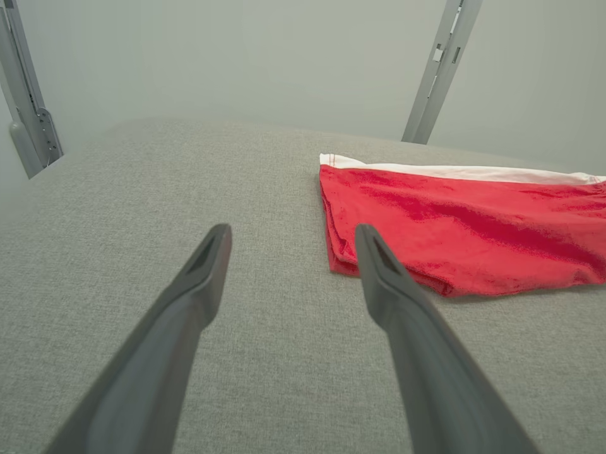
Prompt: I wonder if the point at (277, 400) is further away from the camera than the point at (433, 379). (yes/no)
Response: yes

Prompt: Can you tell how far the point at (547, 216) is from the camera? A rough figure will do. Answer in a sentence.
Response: From where the picture was taken, the point at (547, 216) is about 0.28 metres away.

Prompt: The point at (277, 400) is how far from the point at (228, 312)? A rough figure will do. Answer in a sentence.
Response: The direct distance between the point at (228, 312) and the point at (277, 400) works out to 0.06 metres.

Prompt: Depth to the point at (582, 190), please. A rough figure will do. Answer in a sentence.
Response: The distance between the lens and the point at (582, 190) is 0.33 metres.

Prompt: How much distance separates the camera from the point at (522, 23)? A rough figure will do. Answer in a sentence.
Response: The camera is separated from the point at (522, 23) by 0.67 metres.

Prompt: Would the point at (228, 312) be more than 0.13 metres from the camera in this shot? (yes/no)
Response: yes

